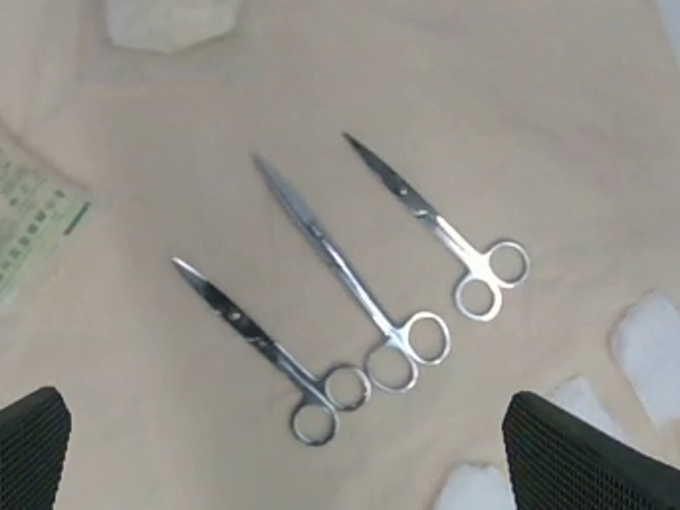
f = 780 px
what's the real distance the point at x=544, y=221 to the point at x=312, y=241
Answer in cm. Leave out the unit.

14.1

I want to know how far the point at x=488, y=376 is from the point at x=340, y=98. Answer in cm. Leave out the unit.

18.3

what depth is the point at x=544, y=221 at
Answer in cm. Leave out the unit.

47.1

The point at x=488, y=376 is how far from the camera in cm? Leave out the unit.

46.0

Depth to the point at x=340, y=98, please. Answer in cm. Leave out the unit.

44.9

If I'm looking through this camera, how far away is the point at x=661, y=374 in cm? Leave out the unit.

47.8

Find the depth of the point at x=230, y=203. Answer in cm. Leave out the unit.

43.5

the point at x=312, y=241 further than 82 centimetres from cam

No

